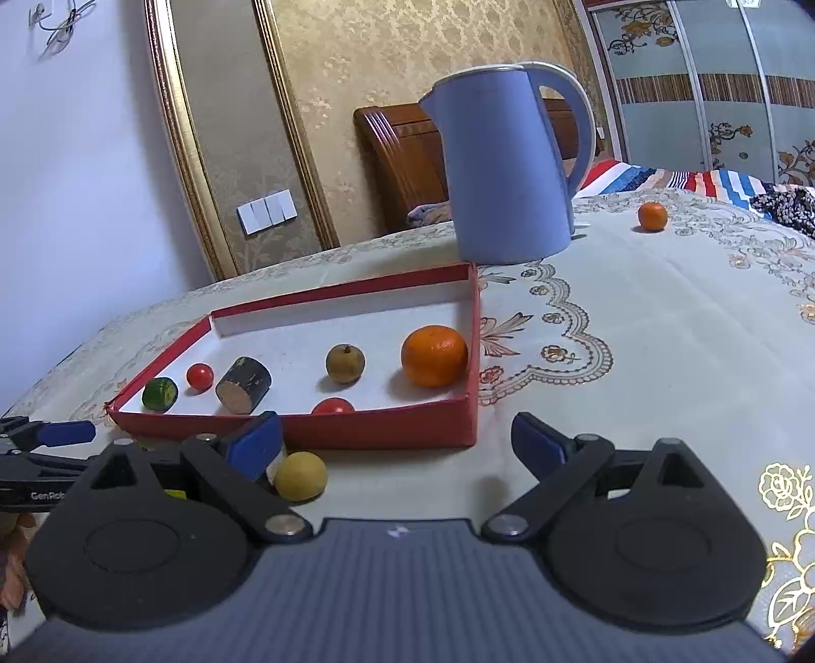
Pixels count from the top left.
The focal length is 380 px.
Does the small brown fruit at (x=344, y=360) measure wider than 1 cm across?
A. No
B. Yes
B
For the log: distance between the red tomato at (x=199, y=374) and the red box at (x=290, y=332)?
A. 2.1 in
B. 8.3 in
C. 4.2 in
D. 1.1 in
C
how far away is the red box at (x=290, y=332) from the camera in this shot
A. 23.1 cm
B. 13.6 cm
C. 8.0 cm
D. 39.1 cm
D
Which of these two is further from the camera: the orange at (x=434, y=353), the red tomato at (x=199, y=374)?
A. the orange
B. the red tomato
B
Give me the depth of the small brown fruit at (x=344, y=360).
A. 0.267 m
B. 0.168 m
A
